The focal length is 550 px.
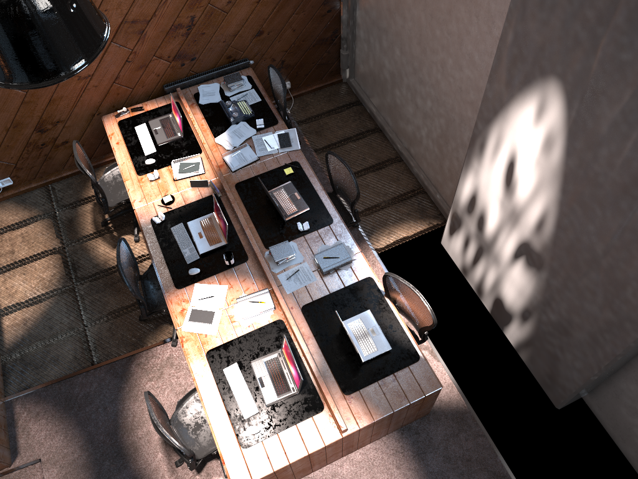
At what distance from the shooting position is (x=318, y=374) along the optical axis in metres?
4.27

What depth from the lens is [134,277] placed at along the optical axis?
4.89 metres

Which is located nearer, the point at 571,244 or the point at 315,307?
the point at 571,244

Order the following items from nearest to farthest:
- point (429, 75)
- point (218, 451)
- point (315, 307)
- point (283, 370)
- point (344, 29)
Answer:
point (218, 451), point (283, 370), point (315, 307), point (429, 75), point (344, 29)

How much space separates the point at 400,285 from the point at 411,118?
227cm

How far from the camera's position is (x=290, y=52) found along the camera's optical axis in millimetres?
6542

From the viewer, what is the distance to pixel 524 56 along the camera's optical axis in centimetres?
344

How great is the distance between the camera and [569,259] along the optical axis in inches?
149

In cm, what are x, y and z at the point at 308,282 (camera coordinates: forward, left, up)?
(480, 9, -37)

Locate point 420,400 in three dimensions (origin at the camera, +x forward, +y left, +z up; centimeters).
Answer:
(428, -78, -125)

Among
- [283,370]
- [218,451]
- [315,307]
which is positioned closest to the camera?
[218,451]

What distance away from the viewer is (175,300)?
474cm

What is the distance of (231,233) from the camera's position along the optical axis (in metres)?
5.09

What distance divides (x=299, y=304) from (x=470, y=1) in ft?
9.08

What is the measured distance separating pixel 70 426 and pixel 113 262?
170cm

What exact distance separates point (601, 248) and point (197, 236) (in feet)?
10.8

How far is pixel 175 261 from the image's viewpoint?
495 cm

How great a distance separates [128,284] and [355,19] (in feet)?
13.0

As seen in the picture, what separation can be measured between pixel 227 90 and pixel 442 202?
8.74 ft

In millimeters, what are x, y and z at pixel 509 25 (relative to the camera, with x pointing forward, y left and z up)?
(3455, -1194, 1338)

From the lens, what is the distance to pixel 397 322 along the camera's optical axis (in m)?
4.57

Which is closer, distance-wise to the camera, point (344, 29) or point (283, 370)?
point (283, 370)

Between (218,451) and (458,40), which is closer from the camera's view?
(218,451)
